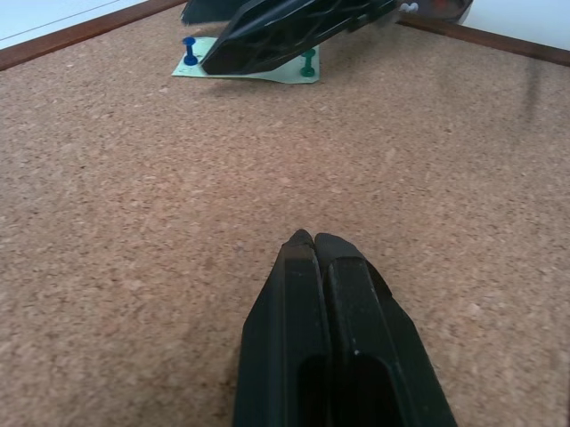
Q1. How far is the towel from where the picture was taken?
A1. I'd need a view that shows the towel, and this one doesn't.

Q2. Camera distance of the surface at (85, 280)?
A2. Around 100 millimeters.

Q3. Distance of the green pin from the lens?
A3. Maybe 184 millimeters.

